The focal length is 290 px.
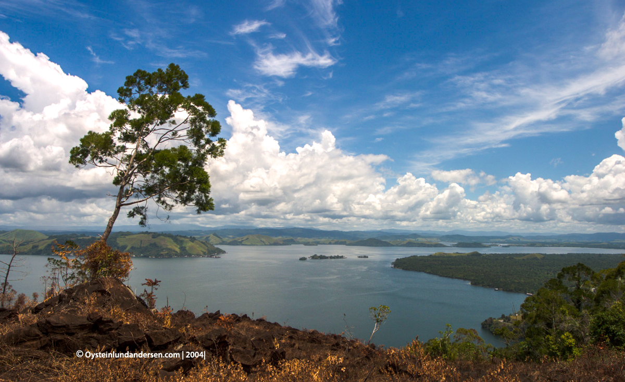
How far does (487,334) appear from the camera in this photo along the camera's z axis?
2352 inches

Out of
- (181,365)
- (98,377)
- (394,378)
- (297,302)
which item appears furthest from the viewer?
(297,302)

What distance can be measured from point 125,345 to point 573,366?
11.3 m

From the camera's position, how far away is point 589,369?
7285 millimetres

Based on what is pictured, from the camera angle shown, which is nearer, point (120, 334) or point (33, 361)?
point (33, 361)

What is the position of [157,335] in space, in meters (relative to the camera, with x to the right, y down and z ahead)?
(-3.60, 3.36, 6.64)

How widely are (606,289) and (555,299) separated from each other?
3873 millimetres

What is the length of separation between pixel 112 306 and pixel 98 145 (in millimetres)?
7905

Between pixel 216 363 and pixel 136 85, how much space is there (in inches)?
563

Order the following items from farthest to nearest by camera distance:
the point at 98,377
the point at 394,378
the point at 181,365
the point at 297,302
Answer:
the point at 297,302
the point at 394,378
the point at 181,365
the point at 98,377

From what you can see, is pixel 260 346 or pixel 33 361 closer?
pixel 33 361

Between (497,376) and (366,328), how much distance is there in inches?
2110

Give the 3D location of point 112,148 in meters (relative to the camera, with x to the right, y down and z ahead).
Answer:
(-9.40, -2.01, 13.48)

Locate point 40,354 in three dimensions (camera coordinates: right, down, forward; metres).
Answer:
(-5.12, 3.07, 5.40)

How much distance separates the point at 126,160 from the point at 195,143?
321 cm

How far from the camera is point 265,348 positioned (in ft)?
25.2

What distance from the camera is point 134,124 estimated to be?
44.5ft

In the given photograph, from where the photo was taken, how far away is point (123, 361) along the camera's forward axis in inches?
213

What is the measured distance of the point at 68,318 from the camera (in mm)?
6281

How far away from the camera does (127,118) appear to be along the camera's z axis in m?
13.9

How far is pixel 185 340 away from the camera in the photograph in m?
7.10

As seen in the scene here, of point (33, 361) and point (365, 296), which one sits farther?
point (365, 296)

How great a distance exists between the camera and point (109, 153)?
13430 millimetres
